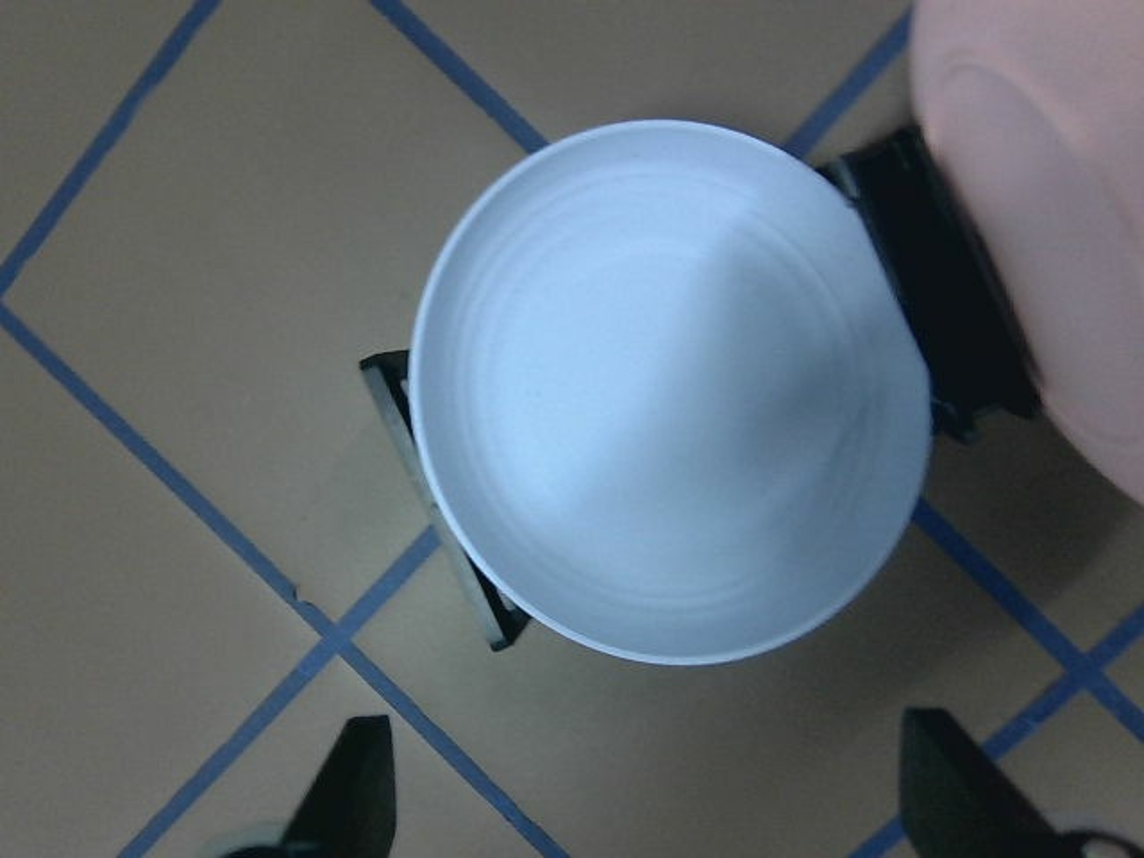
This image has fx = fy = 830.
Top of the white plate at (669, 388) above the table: 64 mm
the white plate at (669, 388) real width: 179 mm
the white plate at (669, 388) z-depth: 335 mm
